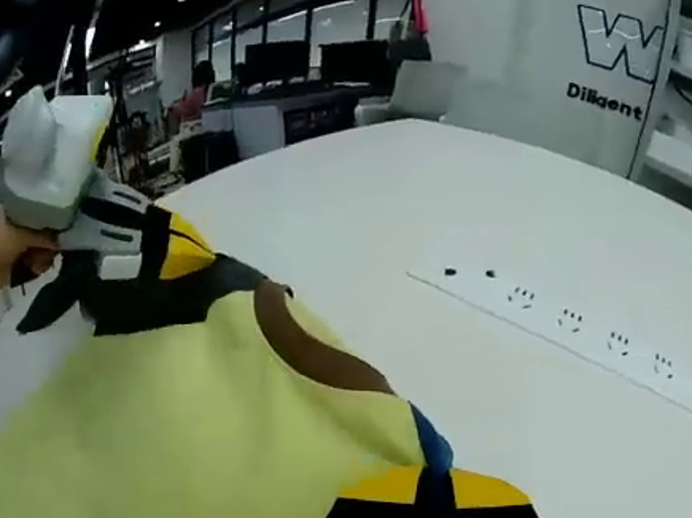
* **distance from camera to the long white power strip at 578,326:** 19.6 centimeters.
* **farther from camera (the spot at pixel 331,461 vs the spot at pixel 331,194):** The spot at pixel 331,194.
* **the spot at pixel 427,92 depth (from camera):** 191.8 centimeters.
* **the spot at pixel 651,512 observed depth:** 7.6 centimeters.
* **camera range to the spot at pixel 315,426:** 14.2 centimeters.
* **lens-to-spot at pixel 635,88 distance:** 135.4 centimeters.
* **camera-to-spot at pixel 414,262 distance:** 27.6 centimeters.
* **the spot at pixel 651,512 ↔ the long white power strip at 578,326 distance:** 14.5 centimeters.
